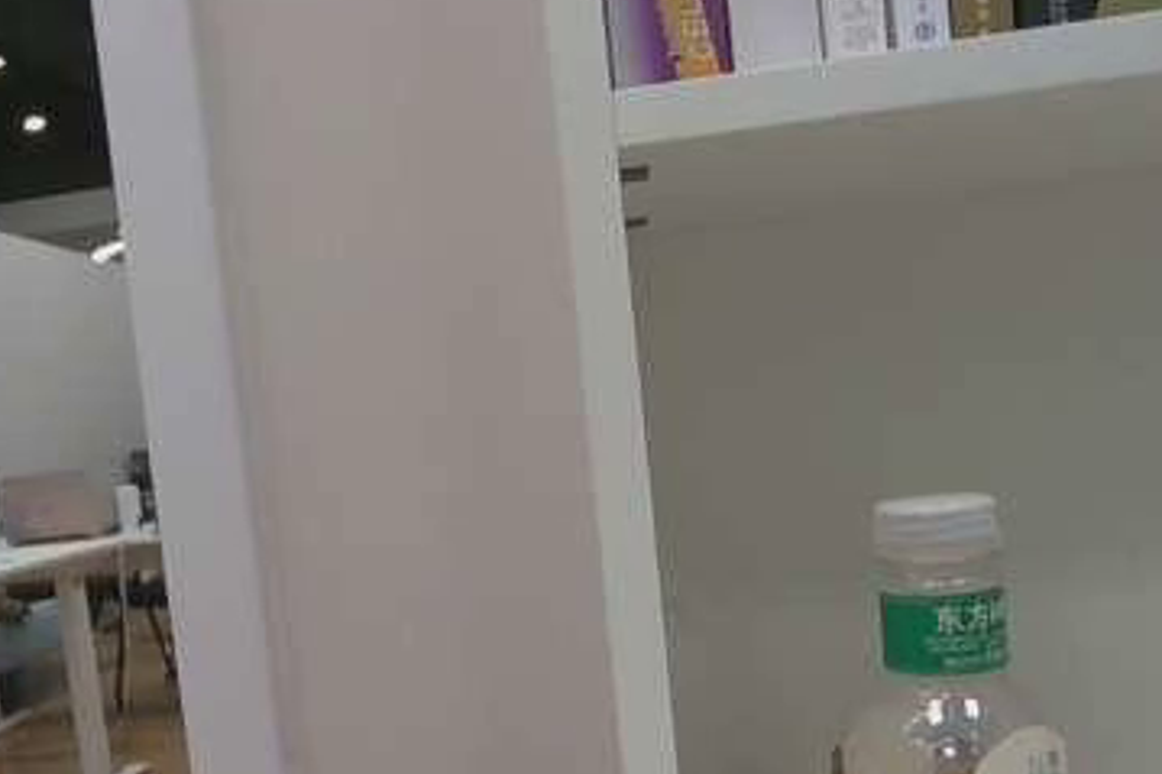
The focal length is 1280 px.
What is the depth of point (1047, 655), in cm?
62.3
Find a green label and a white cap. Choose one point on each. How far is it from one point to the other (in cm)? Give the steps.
Green label: pixel (933, 633), depth ≈ 42.0 cm
White cap: pixel (949, 526), depth ≈ 41.8 cm
Offset across the image ≈ 3.6 cm
Depth offset = 42.0 - 41.8 = 0.2 cm
Distance = √(offset across the image² + depth offset²) = √(3.6² + 0.2²) = 3.6 cm
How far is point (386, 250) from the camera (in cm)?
66.7
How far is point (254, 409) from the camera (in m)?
0.69
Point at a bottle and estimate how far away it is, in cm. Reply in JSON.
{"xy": [949, 752], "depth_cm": 41.4}
